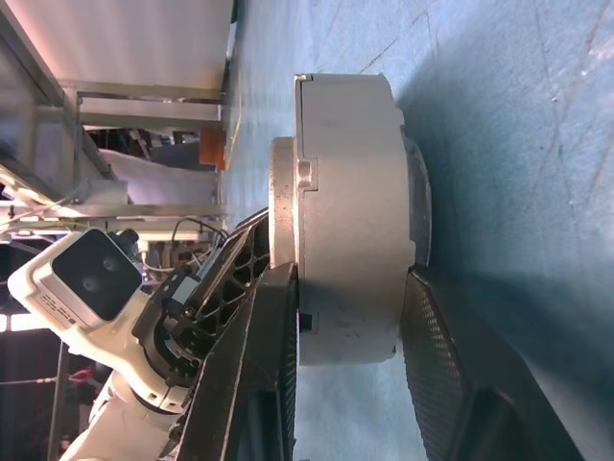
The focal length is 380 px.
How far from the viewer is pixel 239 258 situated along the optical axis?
0.14 metres

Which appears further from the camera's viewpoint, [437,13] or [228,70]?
[228,70]

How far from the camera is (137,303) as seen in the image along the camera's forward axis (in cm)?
20.2

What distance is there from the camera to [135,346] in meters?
0.19

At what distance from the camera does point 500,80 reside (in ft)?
0.31

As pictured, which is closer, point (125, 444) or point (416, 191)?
point (416, 191)

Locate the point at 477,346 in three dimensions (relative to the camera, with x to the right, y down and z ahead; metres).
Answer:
(0.029, 0.019, 0.064)

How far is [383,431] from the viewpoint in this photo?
0.15 meters

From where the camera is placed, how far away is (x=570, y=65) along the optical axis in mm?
76

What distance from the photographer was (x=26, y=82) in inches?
30.93

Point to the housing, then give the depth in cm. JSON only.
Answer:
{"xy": [350, 206], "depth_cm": 8.4}

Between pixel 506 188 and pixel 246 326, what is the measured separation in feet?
0.23

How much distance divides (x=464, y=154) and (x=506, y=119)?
0.02 m

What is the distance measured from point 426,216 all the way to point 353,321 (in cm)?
3.1

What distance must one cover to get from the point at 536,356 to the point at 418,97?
8.7 centimetres

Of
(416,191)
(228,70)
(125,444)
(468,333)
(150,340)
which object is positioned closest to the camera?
(468,333)

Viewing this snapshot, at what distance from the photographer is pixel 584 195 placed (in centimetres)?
7.4

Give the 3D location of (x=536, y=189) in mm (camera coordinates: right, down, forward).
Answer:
(52, -9, 84)
